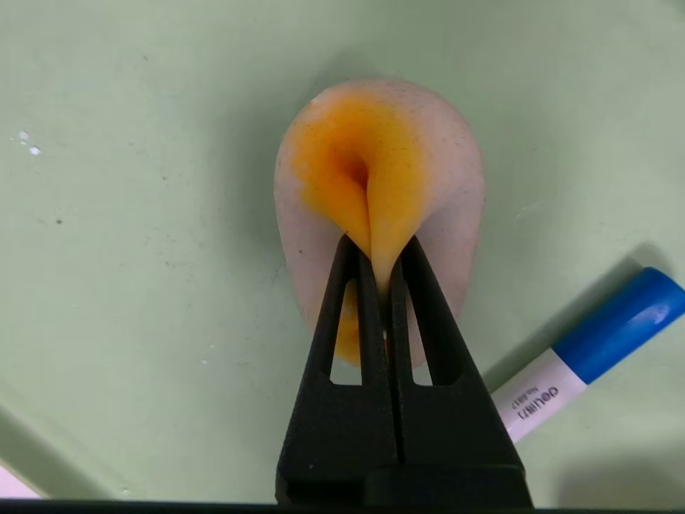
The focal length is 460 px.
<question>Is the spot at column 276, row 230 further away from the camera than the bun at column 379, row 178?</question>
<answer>Yes</answer>
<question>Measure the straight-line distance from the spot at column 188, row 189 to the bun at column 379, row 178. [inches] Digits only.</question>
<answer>2.8</answer>
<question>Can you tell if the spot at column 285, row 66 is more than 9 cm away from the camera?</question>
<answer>Yes</answer>
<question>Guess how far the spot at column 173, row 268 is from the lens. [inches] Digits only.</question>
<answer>6.3</answer>
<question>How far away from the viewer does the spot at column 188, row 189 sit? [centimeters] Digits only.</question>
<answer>15.3</answer>
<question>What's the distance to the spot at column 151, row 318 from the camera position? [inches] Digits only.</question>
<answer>6.4</answer>
